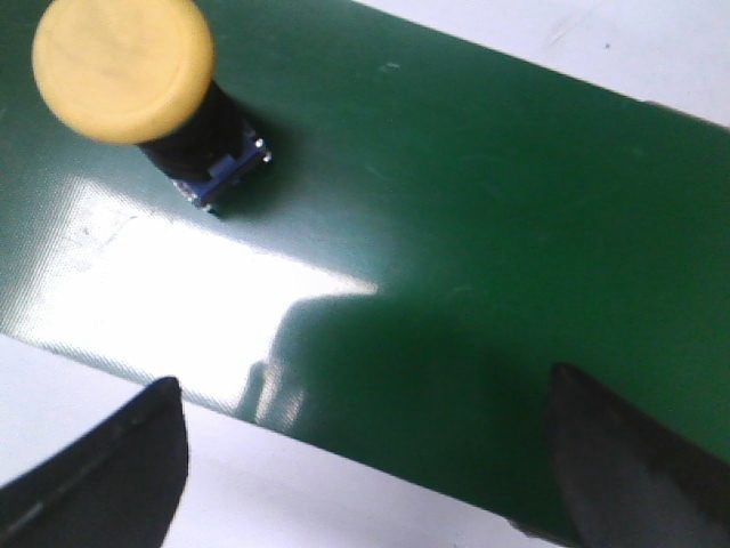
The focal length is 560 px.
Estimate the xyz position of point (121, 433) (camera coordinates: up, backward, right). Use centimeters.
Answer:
(-2.7, -8.9, -3.8)

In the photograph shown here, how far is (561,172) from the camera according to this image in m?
0.20

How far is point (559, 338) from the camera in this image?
0.19m

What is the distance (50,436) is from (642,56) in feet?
1.08

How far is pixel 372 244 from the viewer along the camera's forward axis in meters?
0.19

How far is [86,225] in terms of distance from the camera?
0.629ft

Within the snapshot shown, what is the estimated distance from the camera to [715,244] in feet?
0.65

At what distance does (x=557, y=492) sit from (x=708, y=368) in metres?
0.07

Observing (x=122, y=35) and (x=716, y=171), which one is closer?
(x=122, y=35)

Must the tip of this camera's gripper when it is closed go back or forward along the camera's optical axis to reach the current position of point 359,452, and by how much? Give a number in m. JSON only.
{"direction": "forward", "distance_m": 0.070}

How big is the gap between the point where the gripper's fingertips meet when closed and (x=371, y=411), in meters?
0.07

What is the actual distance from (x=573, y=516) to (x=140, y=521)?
76mm

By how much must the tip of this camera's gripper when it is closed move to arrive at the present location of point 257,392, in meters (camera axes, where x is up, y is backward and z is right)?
(-0.012, -0.071, -0.038)

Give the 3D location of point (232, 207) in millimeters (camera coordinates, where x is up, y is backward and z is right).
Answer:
(18, -194, -45)

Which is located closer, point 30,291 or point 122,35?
point 122,35

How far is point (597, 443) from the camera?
3.69 inches

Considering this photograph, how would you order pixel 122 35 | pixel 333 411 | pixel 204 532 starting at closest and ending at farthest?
pixel 122 35
pixel 333 411
pixel 204 532

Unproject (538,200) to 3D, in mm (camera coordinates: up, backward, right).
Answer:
(21, -197, 62)

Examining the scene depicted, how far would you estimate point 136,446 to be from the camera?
90 mm

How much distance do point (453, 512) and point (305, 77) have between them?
0.638 feet

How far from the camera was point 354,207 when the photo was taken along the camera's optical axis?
0.20 meters

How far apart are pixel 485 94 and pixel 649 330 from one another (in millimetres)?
99

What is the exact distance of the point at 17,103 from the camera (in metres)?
0.20

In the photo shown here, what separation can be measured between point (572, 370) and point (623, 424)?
0.078ft

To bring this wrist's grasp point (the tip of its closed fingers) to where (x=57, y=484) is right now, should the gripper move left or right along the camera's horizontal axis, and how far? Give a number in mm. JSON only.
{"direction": "left", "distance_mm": 43}

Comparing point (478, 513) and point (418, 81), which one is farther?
point (478, 513)

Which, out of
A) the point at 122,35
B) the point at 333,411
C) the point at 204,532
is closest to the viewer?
the point at 122,35
